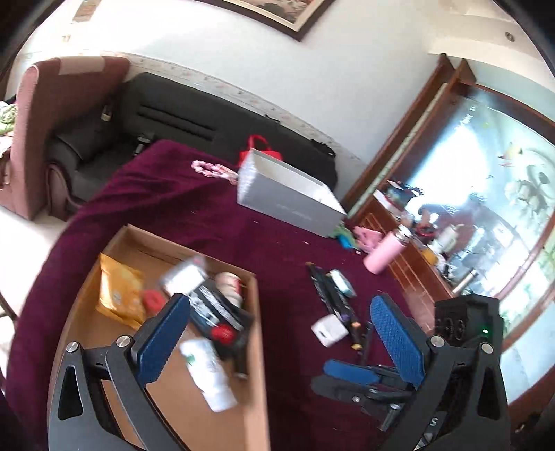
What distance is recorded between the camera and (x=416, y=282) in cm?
102.3

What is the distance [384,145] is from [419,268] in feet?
3.670

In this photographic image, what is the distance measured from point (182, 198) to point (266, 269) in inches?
8.46

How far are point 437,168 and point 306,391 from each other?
173.0 cm

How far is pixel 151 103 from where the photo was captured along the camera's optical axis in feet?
3.349

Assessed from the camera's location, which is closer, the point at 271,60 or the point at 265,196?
the point at 265,196

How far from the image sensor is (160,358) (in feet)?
0.224

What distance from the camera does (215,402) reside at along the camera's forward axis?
6.30 inches

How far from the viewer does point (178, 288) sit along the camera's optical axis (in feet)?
0.737

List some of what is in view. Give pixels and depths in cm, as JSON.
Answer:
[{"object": "pink bottle", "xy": [385, 253], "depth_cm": 60.8}, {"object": "grey open box", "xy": [291, 198], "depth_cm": 51.7}, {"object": "wooden cabinet", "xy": [416, 271], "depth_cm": 103.6}, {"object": "shallow cardboard tray", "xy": [257, 330], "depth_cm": 24.4}, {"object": "dark sofa", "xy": [173, 115], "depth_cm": 112.1}, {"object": "white block", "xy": [330, 330], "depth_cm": 32.4}]

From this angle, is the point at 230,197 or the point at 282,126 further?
the point at 282,126

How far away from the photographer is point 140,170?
37.1 centimetres

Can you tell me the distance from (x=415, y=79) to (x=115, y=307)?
247.9 centimetres

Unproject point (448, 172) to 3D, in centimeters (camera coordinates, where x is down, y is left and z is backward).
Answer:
(-45.3, -125.3, -115.1)

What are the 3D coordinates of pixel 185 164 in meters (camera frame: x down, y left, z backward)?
(-0.189, 0.251, -0.513)

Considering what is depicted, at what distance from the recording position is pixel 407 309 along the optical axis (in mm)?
592

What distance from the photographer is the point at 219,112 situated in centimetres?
122.4

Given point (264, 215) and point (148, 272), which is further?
point (264, 215)
